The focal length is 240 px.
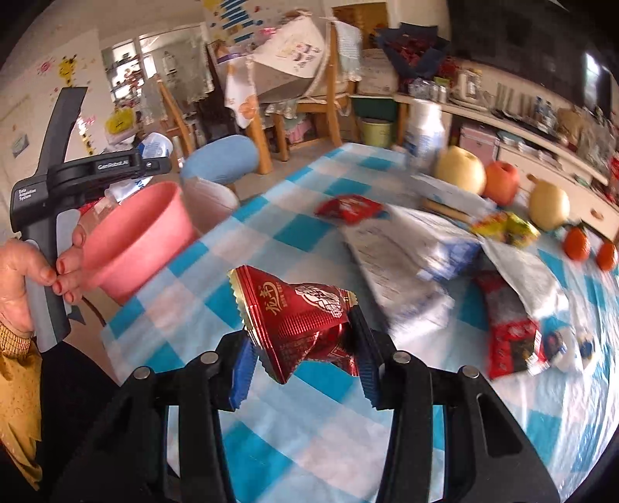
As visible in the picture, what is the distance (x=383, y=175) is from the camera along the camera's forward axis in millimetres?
372

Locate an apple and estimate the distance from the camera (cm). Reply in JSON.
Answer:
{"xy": [503, 182], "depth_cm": 25.2}

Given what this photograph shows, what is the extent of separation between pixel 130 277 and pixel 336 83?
132.5 centimetres

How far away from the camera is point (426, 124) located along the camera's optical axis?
0.27 m

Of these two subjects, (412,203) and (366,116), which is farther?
(366,116)

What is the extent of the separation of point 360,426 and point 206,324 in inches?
6.47

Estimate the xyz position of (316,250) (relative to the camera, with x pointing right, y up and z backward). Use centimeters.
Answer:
(1.2, 0.2, -26.4)

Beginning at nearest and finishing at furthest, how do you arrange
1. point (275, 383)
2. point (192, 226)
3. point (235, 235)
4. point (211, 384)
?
point (211, 384), point (275, 383), point (235, 235), point (192, 226)

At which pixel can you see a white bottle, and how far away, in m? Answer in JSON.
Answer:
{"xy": [426, 132], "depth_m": 0.276}

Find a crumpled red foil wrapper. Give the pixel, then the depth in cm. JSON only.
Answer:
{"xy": [298, 321], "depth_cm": 9.2}

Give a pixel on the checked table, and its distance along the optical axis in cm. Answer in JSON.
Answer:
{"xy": [279, 228], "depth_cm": 29.8}

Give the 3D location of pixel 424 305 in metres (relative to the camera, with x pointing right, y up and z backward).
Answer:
(0.092, -0.041, -0.163)

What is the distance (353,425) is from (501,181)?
0.37 m

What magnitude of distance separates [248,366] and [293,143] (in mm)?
1830

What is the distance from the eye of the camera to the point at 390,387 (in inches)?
2.57

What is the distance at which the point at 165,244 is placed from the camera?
0.888 feet

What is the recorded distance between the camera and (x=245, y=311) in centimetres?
8.8

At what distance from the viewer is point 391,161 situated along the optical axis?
1.352ft

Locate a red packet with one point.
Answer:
(511, 341)

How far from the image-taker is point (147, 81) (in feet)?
3.52

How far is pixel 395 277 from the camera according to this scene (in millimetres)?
192

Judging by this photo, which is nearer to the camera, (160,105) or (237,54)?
(237,54)
